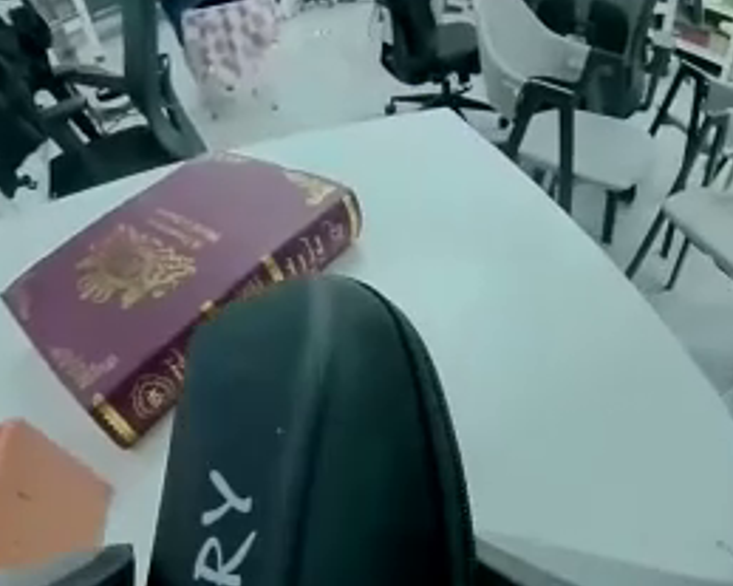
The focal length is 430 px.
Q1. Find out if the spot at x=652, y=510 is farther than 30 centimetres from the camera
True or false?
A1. false

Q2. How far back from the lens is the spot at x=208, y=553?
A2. Its depth is about 8.3 centimetres.

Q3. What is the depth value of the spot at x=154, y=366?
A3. Estimated at 20.4 centimetres.

